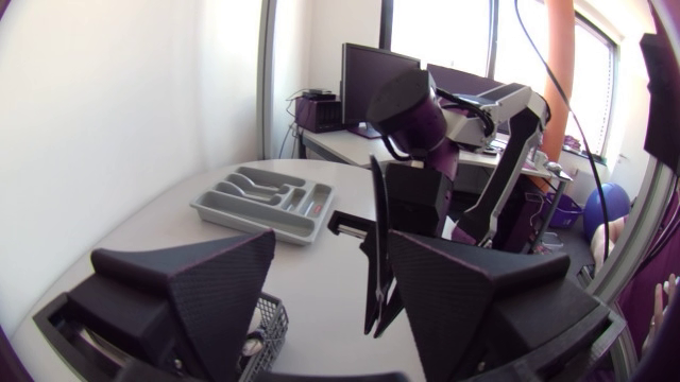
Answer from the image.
depth order the spot at (305, 87) vs the spot at (231, 72) - farther: the spot at (305, 87)
the spot at (404, 198) range from camera: 16.0 cm
spatial distance the spot at (217, 211) to the spot at (404, 198): 53.1 cm
